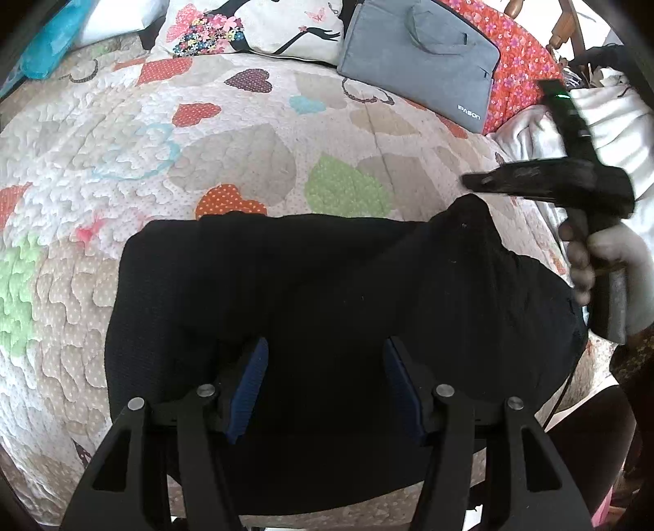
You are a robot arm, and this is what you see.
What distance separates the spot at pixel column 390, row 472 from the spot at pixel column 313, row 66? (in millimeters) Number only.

571

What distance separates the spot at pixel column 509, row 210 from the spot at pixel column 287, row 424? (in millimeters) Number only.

455

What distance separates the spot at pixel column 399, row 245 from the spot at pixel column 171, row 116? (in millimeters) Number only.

285

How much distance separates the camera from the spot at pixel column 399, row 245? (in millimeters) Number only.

172

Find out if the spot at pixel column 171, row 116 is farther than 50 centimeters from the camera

no

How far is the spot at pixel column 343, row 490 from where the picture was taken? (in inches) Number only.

3.7

